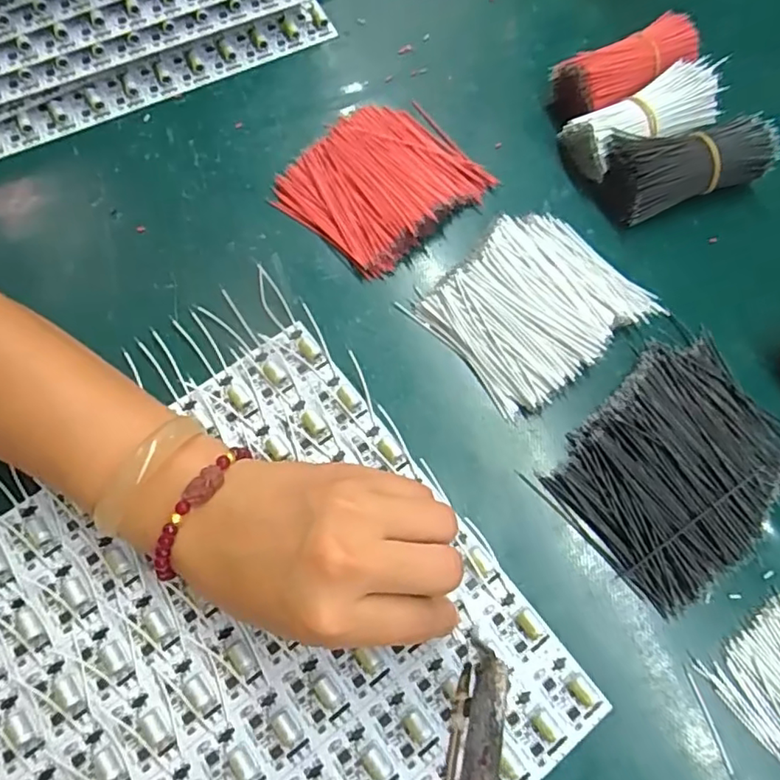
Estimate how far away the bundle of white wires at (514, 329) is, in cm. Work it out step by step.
Opposite edges: (505, 417), (651, 293)
True size ≈ 10.6 cm
Size in the image = √((651 - 505)² + (417 - 293)²) = 192 px
Focal length ≈ 590 px
Distance from the camera = focal length × true size / size in the image = 590 × 10.6 / 192 = 32.6 cm
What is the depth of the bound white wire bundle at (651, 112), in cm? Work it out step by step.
Opposite edges: (560, 145), (726, 58)
True size ≈ 11.4 cm
Size in the image = √((726 - 560)² + (145 - 58)²) = 187 px
Distance from the camera = focal length × true size / size in the image = 590 × 11.4 / 187 = 36.0 cm
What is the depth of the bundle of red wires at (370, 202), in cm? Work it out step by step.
Opposite edges: (437, 126), (328, 243)
True size ≈ 9.5 cm
Size in the image = √((437 - 328)² + (243 - 126)²) = 160 px
Distance from the camera = focal length × true size / size in the image = 590 × 9.5 / 160 = 35.0 cm
